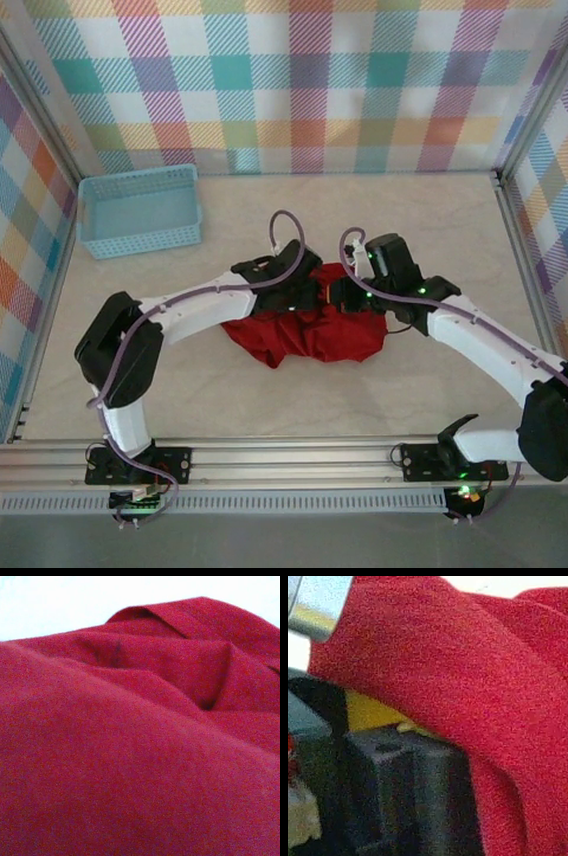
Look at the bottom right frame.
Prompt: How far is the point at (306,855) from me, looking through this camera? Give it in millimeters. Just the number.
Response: 101

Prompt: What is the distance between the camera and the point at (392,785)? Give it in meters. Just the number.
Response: 0.10

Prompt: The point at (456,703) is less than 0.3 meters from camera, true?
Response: yes

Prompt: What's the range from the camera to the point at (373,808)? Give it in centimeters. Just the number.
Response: 10

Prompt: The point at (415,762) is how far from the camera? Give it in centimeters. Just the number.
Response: 10

